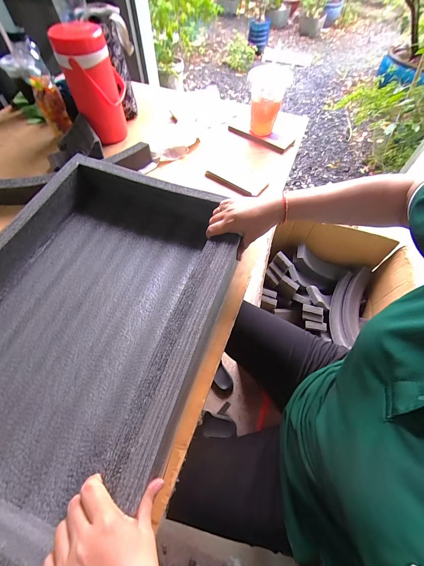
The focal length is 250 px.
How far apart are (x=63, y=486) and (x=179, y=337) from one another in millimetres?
238

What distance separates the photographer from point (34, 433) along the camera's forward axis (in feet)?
1.14

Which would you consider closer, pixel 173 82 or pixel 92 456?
pixel 92 456

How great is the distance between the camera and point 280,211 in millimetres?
409

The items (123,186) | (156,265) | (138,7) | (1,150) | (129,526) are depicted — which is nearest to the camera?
(129,526)

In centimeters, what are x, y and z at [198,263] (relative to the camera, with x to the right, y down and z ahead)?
(-2.2, -3.3, 41.8)

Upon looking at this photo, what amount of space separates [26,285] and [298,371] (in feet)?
1.85

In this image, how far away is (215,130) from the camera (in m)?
0.81

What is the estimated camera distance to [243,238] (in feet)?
1.48

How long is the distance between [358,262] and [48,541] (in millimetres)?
1175

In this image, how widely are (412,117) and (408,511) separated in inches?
70.83

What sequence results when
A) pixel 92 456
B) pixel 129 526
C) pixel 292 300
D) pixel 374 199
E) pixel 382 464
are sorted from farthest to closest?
1. pixel 292 300
2. pixel 374 199
3. pixel 92 456
4. pixel 129 526
5. pixel 382 464

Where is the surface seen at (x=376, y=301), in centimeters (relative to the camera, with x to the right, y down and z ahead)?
(65.9, 7.4, 98.9)

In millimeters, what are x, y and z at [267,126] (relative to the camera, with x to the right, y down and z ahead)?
(173, -488, 770)

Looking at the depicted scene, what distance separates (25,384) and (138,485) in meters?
0.24

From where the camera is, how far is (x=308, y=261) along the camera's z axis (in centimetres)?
104.9

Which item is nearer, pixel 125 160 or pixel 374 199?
pixel 374 199

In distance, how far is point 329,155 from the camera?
7.225 feet

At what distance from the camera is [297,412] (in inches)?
16.67

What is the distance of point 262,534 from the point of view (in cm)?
43.9

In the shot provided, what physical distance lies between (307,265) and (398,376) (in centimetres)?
89.9

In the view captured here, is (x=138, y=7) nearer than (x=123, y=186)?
No

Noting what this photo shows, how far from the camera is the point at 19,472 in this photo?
325mm
